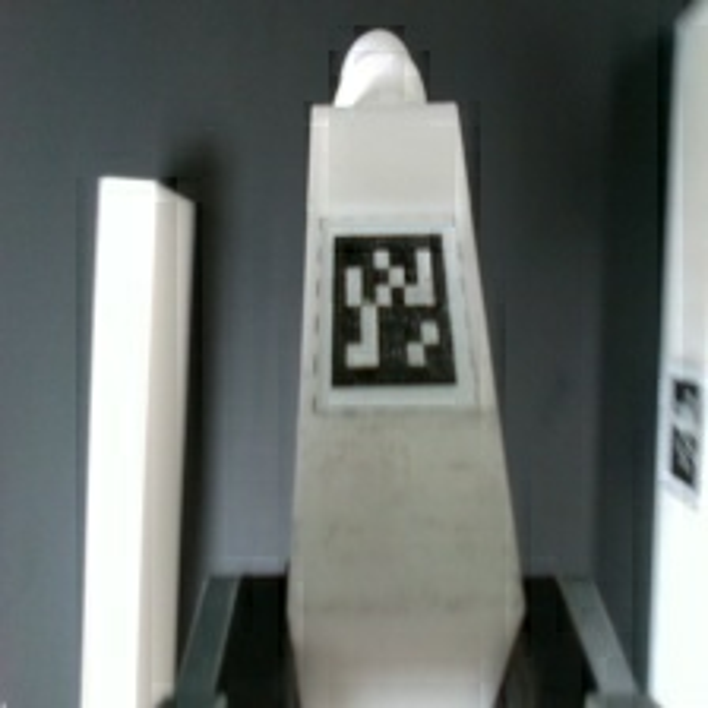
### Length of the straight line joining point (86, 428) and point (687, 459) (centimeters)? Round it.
That's roughly 23 cm.

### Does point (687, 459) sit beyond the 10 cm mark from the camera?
Yes.

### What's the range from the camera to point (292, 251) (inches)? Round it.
It's about 8 in away.

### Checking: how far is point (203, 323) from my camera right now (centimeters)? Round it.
Close to 20 cm.

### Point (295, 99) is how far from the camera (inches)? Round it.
Its depth is about 8 in.

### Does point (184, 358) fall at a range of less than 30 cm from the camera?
Yes.

